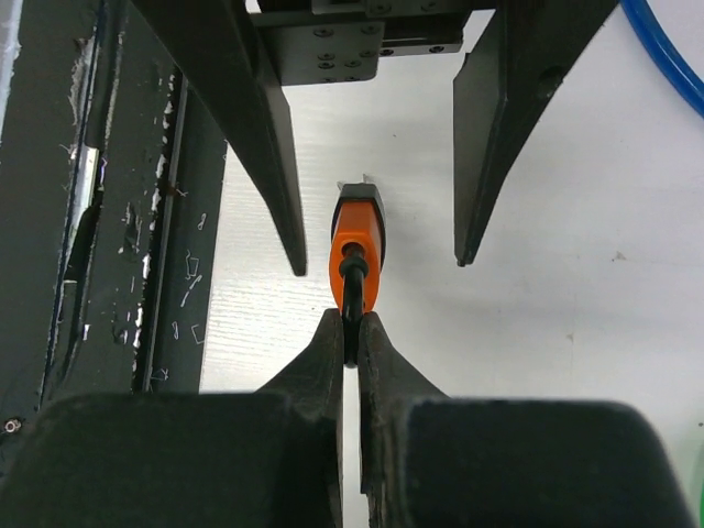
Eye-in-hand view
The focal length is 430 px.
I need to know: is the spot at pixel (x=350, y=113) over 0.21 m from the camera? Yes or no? yes
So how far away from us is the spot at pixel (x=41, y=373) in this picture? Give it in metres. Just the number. 0.288
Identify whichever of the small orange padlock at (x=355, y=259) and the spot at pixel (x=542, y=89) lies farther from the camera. small orange padlock at (x=355, y=259)
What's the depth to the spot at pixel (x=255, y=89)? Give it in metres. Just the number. 0.114
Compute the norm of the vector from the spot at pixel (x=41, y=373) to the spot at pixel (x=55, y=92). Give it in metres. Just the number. 0.197
